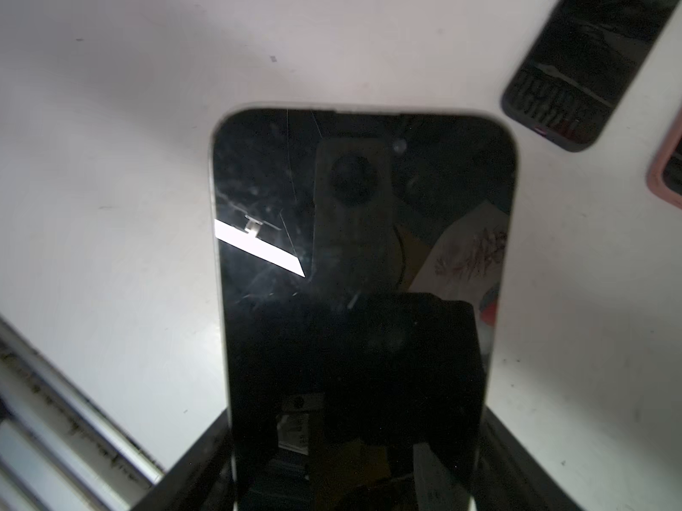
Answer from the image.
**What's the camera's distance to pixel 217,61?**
About 25.0 centimeters from the camera.

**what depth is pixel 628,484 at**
It's roughly 18.1 centimeters from the lens.

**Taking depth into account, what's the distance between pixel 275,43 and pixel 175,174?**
Close to 13.4 centimeters.

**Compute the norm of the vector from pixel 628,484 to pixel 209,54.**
Estimated: 43.6 centimeters.

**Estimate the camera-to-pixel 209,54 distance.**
Approximately 25.2 centimeters.

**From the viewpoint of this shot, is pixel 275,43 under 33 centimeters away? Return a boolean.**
True

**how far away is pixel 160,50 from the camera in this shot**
Approximately 25.9 centimeters.

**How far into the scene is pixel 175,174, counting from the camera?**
It's about 24.4 centimeters away.

